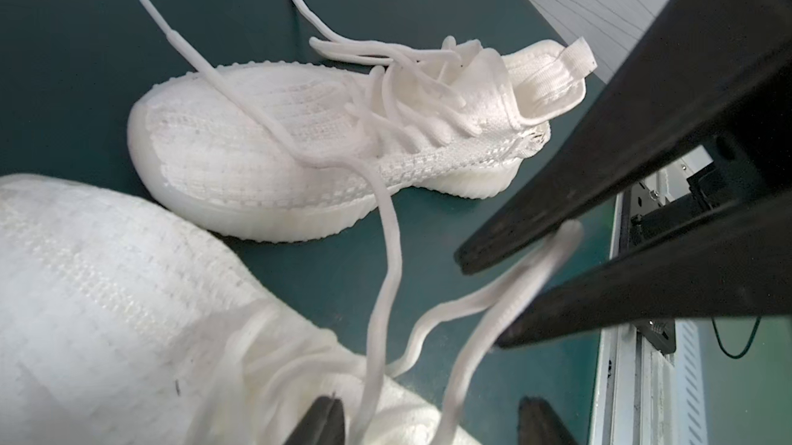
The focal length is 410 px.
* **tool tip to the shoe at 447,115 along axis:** 13.4 cm
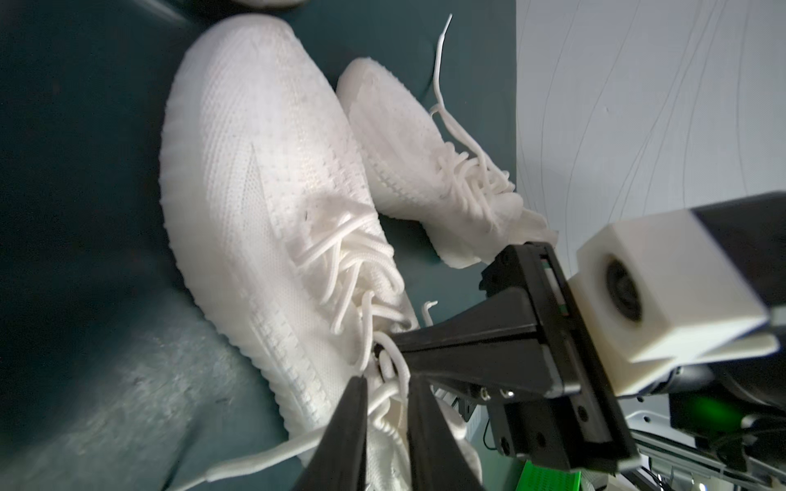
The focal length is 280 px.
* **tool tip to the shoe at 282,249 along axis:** 4.0 cm
